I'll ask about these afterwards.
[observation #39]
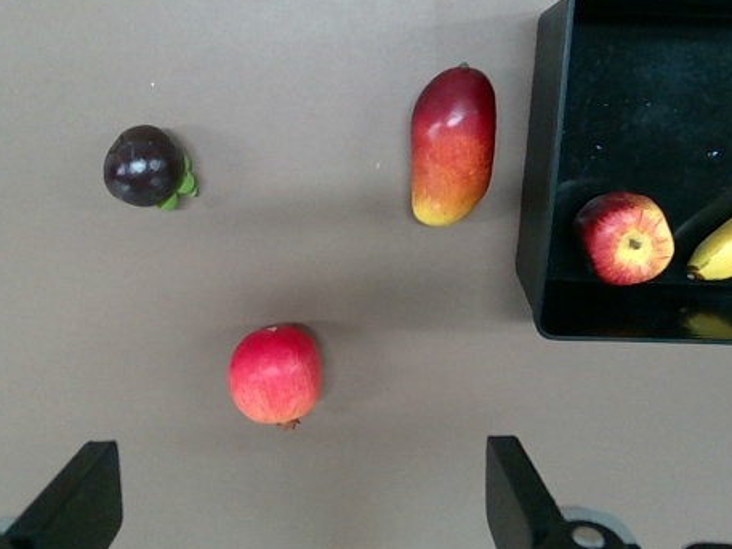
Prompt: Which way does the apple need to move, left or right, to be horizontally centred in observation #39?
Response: Left

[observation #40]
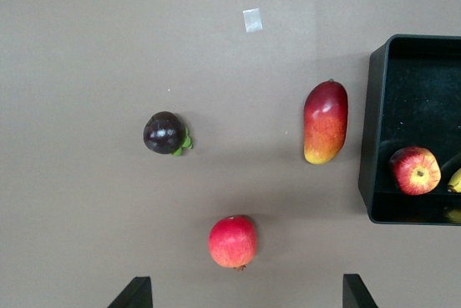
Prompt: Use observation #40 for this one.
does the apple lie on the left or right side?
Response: Right

